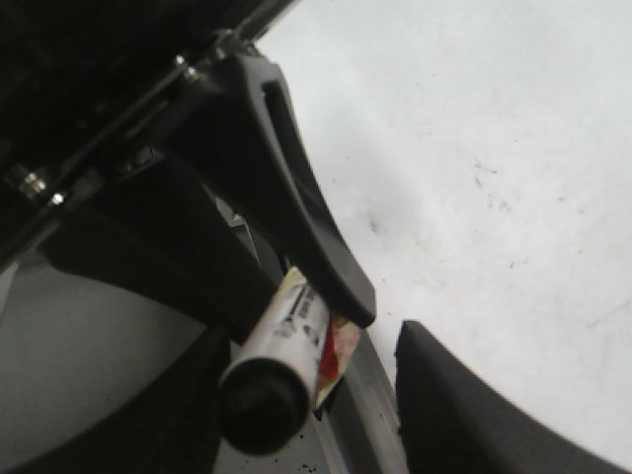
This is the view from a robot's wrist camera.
The spot at pixel (472, 65) sits 0.24 m from the camera.
Measured from the camera, the spot at pixel (308, 391) is 0.08 m away.
The photo places the spot at pixel (279, 345) at a depth of 0.09 m.
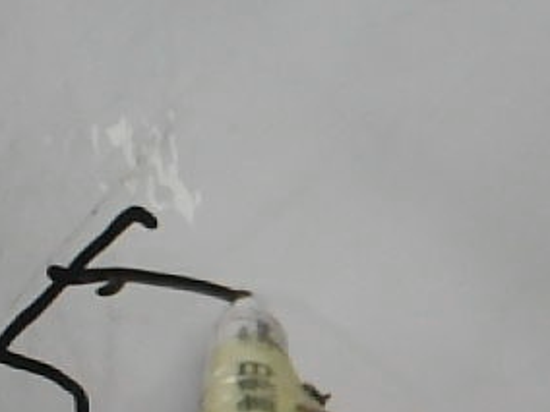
The spot at pixel (386, 407) sits 0.20 m from the camera.
Measured from the camera, the spot at pixel (539, 198) is 0.19 m away.
The photo places the spot at pixel (144, 188) at a depth of 0.23 m.
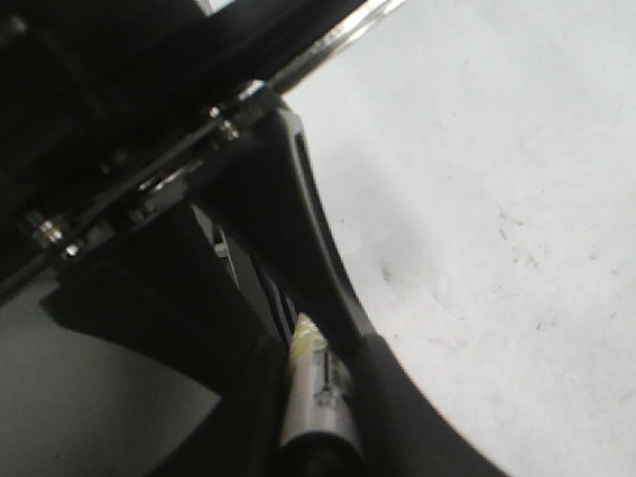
The spot at pixel (343, 392) sits 0.10 m from the camera.
Measured from the camera, the spot at pixel (611, 451) is 0.19 m away.
The photo places the spot at pixel (497, 295) at a depth of 0.23 m.
